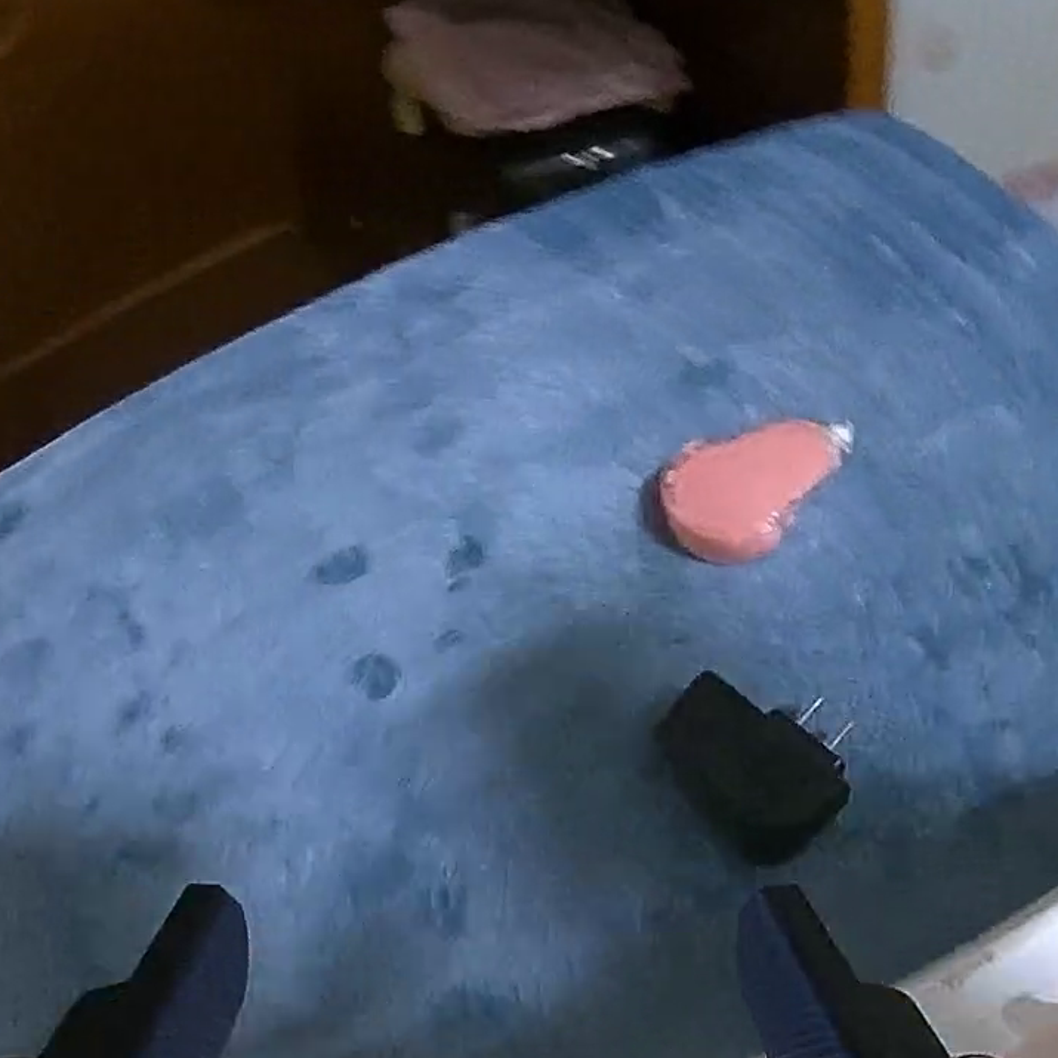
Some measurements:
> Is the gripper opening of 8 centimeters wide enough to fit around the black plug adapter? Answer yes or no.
yes
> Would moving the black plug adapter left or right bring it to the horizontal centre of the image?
left
